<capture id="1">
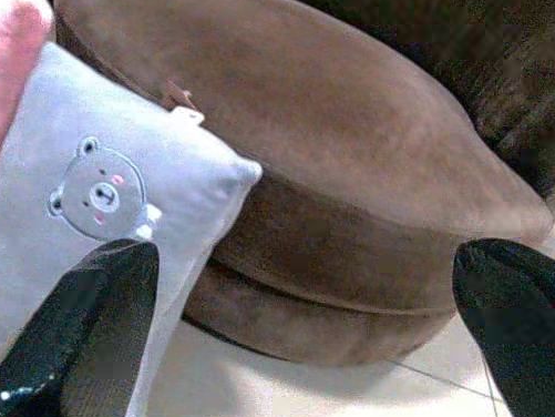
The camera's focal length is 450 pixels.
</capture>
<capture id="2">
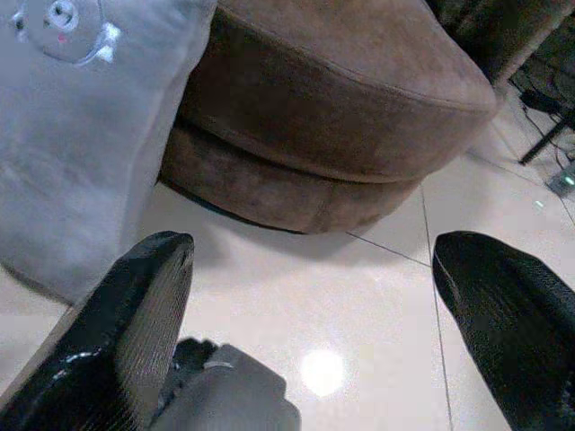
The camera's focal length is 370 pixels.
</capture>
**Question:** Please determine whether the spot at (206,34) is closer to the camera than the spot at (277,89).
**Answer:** Yes

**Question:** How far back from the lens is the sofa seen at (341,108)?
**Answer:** 422 mm

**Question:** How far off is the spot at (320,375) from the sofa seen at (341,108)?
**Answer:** 374 mm

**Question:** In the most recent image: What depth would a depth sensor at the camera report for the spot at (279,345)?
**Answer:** 538 mm

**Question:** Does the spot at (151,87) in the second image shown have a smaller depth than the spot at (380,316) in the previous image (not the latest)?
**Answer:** Yes

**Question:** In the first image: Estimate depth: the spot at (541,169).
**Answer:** 560 mm

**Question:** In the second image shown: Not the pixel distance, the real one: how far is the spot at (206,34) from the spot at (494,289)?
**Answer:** 328 mm

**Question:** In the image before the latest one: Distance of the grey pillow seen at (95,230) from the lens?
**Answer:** 367 mm

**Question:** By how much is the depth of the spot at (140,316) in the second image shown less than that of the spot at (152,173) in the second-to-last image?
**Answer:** 297 mm

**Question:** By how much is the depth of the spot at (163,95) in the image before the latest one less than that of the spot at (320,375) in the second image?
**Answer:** 71 mm

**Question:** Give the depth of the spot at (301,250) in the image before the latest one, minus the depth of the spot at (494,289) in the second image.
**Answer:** 411 mm

